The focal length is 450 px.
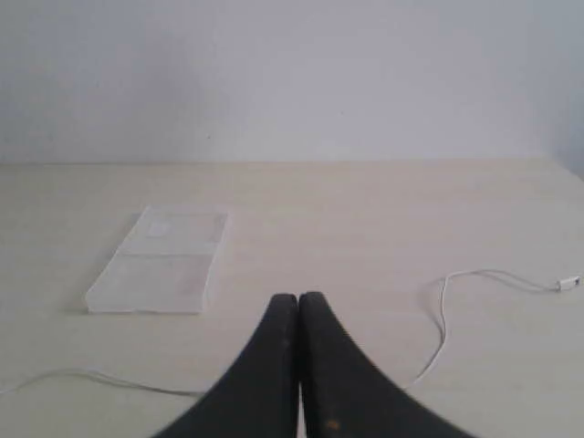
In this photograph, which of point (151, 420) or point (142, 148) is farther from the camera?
point (142, 148)

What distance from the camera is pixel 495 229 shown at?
545 mm

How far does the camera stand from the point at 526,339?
38.7 cm

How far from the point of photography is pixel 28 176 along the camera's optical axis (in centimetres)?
69.0

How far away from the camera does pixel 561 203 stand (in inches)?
23.66

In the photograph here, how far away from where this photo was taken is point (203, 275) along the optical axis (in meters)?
0.469

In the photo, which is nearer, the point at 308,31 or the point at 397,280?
the point at 397,280

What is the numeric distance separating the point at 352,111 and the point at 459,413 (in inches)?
18.07

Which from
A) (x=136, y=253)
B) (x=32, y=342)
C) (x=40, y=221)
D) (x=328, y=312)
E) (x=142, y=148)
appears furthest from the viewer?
(x=142, y=148)

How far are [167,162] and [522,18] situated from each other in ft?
1.825

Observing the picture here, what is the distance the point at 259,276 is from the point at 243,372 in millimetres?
392

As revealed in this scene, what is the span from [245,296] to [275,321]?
35.1cm

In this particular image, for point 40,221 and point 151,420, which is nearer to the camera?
point 151,420

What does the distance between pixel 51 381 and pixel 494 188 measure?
0.580 metres

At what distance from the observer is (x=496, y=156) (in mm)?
723

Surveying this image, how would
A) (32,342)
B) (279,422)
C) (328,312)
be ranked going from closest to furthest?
(279,422) → (328,312) → (32,342)

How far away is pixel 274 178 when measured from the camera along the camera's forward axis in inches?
26.75

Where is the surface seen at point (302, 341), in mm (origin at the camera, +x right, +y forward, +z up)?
(3, 97, -30)

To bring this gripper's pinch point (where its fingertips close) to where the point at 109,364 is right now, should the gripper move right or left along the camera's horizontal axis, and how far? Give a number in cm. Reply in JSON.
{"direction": "left", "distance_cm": 14.9}

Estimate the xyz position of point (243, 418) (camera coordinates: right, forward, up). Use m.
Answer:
(-0.007, 0.065, -0.031)

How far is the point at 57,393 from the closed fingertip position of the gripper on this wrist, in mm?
306

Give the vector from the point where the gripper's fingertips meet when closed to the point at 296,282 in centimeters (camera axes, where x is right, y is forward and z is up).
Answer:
(0.4, 33.9, -4.8)

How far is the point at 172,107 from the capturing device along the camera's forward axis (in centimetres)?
67.8

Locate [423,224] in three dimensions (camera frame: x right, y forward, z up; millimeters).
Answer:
(164, 555, -28)

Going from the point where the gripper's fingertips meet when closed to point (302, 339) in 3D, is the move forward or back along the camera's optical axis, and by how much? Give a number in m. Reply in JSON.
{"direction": "back", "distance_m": 0.024}

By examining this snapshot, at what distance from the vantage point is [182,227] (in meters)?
0.553

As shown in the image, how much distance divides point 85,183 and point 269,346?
653mm
